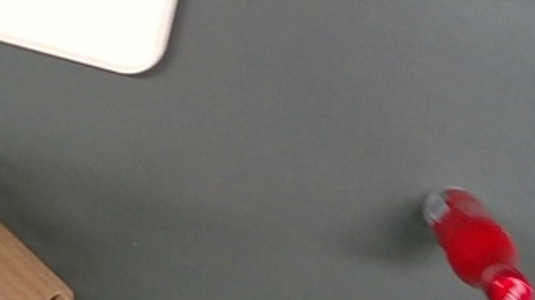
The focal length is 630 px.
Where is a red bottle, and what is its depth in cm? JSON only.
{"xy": [480, 252], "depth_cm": 45.6}
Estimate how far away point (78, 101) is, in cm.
59.5
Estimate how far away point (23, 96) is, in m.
0.595
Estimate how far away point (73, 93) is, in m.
0.594
